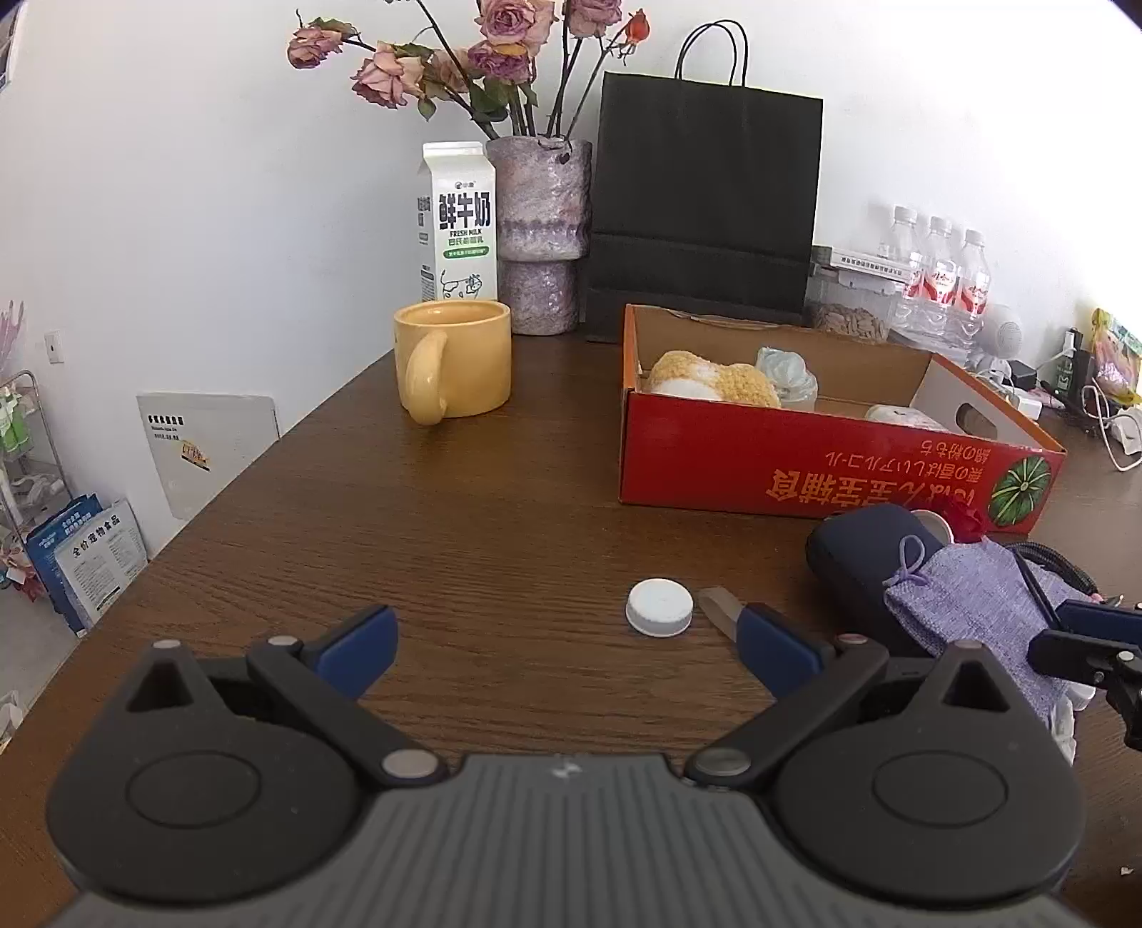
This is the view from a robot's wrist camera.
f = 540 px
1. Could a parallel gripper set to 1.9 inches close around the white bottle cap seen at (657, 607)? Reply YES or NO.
YES
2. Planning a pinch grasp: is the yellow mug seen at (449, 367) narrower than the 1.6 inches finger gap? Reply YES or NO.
NO
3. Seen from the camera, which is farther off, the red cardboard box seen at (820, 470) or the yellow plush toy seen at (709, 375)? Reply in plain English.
The yellow plush toy is further away.
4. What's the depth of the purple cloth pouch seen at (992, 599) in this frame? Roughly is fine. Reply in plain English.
The depth is 7 inches.
